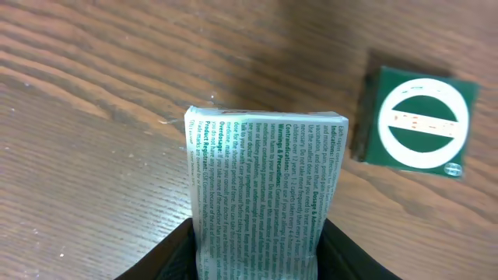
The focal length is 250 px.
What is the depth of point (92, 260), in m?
0.177
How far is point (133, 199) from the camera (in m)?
0.178
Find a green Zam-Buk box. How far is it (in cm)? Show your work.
Pixel: (414, 128)
Edges: (406, 170), (423, 74)
Size in the image = √((423 − 406)² + (170 − 74)²) = 97 px
Physical size ≈ 6.1 cm
Depth = focal length × physical size ÷ size in the image = 250 × 6.1 ÷ 97 = 15.7 cm
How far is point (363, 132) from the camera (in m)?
0.167
